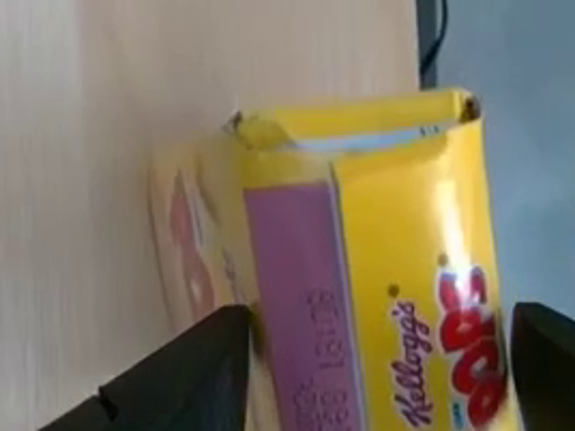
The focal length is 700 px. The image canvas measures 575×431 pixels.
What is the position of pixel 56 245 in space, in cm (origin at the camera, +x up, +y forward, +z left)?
(-0.9, 20.5, 6.7)

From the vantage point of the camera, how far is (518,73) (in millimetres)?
1364

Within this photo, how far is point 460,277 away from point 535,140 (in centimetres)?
138.0

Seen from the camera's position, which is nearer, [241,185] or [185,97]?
[241,185]

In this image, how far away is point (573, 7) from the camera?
1388 mm

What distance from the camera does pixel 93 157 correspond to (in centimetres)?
20.6

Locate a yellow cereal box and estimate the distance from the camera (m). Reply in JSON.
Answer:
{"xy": [361, 342], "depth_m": 0.097}

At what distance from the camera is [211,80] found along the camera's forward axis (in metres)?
0.212

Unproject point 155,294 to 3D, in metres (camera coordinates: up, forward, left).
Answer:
(-0.024, 0.213, 0.040)

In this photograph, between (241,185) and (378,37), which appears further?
(378,37)

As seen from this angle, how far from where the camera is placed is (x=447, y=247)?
3.80 inches

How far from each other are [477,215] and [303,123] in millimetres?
29

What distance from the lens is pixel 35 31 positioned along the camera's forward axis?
0.200 metres

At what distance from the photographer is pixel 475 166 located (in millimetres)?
99

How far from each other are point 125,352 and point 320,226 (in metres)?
0.133

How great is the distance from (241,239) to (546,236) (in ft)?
4.602

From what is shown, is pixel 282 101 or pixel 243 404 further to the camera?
pixel 282 101

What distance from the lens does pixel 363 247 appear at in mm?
96
